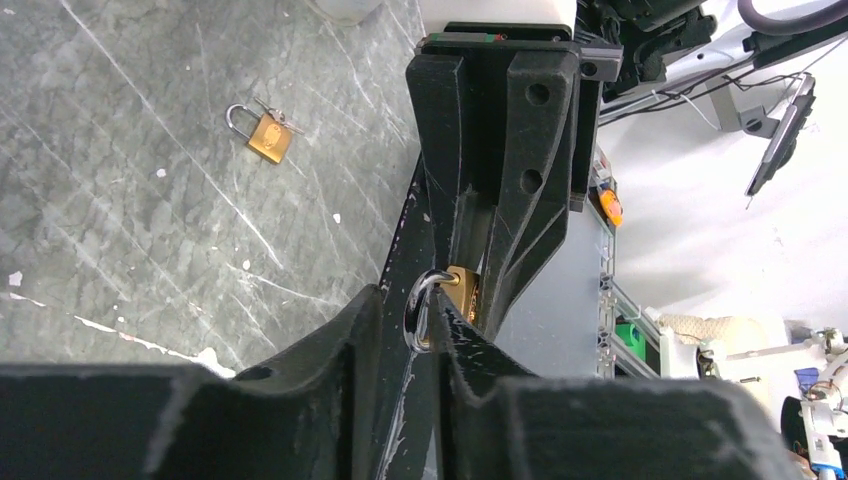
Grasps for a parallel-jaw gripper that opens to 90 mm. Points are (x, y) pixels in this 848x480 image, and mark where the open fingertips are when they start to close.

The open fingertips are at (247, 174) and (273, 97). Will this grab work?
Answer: Yes

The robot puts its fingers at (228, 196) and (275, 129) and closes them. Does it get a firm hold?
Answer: No

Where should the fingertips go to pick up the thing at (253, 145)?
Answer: [[242, 157], [269, 105]]

